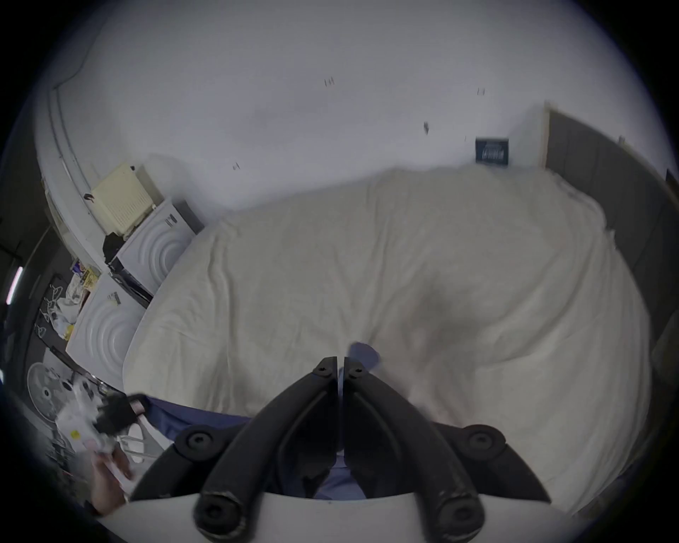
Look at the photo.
Which one is deeper in the image, the spot at pixel (329, 266) or the spot at pixel (475, 300)?
the spot at pixel (329, 266)
what depth is the spot at pixel (344, 202) at
Measure in centimeters.
71.8 centimetres
How far does the spot at pixel (385, 363) lie from the point of view of this shot? Measure in centimeters.
31.4 centimetres
Estimate how far from the lens the spot at pixel (244, 304) is. Measure in centimeters.
51.7 centimetres
Tell me the distance between the spot at pixel (278, 226) and the spot at pixel (475, 300). Measure in centimeters.
70.1 centimetres
